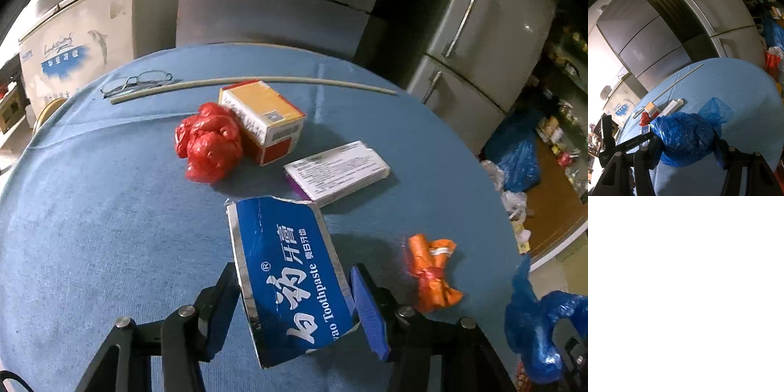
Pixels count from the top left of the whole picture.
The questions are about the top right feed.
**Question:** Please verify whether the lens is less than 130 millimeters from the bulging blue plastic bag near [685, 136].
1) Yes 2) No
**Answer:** 1

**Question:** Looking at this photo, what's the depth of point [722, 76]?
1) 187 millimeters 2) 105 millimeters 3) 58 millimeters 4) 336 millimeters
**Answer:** 4

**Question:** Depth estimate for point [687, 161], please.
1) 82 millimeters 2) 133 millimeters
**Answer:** 1

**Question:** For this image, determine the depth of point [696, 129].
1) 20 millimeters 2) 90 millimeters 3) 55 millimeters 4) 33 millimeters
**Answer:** 2

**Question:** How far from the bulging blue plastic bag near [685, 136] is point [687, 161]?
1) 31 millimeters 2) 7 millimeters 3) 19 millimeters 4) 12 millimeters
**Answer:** 1

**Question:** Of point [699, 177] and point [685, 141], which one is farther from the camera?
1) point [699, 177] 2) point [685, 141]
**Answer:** 1

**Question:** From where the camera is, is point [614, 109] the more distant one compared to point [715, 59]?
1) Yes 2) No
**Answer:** 1

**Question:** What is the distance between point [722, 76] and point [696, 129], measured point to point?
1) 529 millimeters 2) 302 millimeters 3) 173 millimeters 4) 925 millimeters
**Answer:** 2

